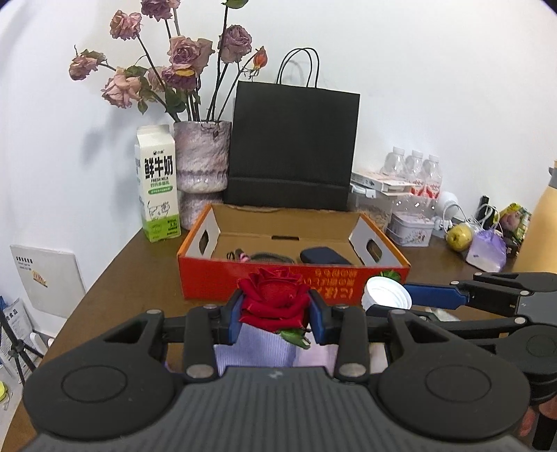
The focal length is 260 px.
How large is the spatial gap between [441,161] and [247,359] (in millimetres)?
729

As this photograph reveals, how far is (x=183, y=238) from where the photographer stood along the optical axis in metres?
0.523

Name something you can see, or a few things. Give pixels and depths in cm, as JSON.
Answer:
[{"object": "orange cardboard box", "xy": [209, 278], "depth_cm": 33.0}, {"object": "counter", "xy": [115, 285], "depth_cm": 35.2}, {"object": "purple pouch", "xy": [254, 348], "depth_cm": 25.9}]

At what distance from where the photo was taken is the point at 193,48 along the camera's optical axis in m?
0.321

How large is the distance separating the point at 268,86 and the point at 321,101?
4.26 inches

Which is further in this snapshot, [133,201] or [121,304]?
[133,201]

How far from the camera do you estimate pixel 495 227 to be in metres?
0.629

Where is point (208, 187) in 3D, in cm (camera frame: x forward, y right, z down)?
(50.6, -13.9, -8.9)

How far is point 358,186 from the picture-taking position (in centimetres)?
55.0

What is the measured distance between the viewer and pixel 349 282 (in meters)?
0.343

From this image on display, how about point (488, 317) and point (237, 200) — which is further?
point (237, 200)

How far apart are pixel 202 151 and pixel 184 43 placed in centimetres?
21.5

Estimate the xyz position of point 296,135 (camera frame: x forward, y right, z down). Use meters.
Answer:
(0.494, 0.039, -0.191)

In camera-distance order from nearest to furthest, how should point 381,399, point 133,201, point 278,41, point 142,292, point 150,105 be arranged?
1. point 381,399
2. point 142,292
3. point 278,41
4. point 150,105
5. point 133,201

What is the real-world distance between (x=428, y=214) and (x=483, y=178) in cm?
29.5

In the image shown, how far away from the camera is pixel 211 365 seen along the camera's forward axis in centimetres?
6.2

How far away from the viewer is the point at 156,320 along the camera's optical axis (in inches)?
3.44

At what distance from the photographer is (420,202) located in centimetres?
62.7
